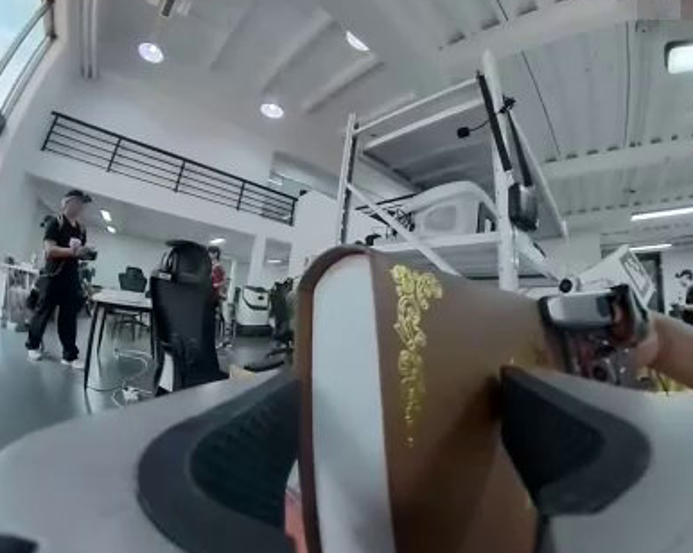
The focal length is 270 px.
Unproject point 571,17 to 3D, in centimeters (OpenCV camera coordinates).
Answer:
(110.7, -132.5, 69.0)

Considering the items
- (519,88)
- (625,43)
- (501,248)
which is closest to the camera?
(501,248)

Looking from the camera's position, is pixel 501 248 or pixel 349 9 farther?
pixel 349 9

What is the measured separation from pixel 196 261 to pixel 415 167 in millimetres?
1052

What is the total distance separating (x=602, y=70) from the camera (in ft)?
3.352

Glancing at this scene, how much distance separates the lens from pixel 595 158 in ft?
6.417

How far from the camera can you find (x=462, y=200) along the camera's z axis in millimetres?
782

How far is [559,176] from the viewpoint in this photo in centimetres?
230.6

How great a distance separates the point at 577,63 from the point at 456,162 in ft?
4.764

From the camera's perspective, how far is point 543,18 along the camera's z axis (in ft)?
2.650

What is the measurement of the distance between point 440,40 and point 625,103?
1.703 m

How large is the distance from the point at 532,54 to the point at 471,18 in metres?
0.509

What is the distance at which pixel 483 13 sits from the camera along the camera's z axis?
98.2cm

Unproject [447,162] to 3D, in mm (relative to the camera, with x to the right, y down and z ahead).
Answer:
(406, -464, 985)

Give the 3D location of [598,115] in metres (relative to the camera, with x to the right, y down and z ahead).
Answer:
(2.140, -1.347, 1.439)

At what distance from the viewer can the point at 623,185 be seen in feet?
7.668

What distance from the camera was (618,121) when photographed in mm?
1402

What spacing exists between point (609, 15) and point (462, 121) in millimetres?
1220

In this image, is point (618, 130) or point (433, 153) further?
point (618, 130)

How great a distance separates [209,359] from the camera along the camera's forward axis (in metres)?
1.241

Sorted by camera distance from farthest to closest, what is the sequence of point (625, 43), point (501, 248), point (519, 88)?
point (519, 88), point (625, 43), point (501, 248)

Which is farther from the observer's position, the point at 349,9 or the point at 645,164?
the point at 645,164

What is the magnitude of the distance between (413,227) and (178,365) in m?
1.206
